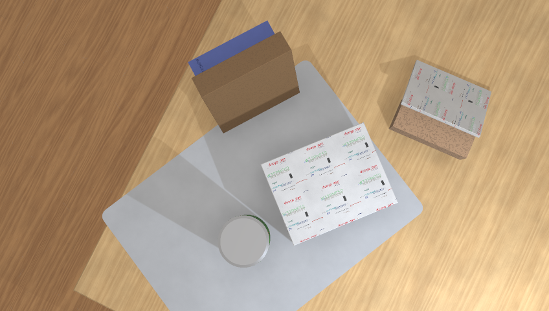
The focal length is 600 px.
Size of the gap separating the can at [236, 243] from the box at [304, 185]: 27 millimetres
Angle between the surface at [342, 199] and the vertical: 90 deg
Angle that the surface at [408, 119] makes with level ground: 0 deg
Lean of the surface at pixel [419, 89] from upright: 64 deg
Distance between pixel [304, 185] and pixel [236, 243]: 130 millimetres
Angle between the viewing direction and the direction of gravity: 5 deg
